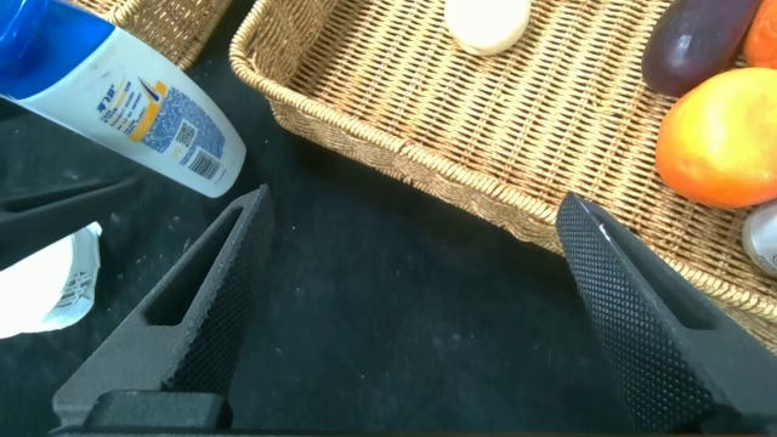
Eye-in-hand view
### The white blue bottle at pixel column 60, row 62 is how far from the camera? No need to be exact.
The depth is 0.16 m.

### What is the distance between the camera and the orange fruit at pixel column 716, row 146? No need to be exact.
Maybe 0.20 m.

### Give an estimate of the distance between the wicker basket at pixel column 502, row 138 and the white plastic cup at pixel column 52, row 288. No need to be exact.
Somewhere around 0.33 m.

